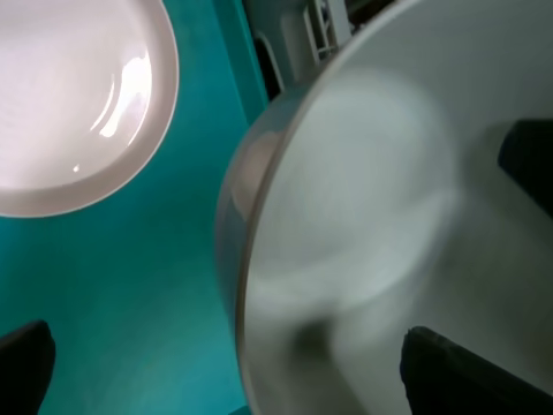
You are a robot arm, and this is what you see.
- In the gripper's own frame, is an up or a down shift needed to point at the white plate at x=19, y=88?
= up
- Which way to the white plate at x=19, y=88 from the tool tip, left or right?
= left
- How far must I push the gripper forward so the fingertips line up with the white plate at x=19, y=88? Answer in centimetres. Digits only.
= 17.7
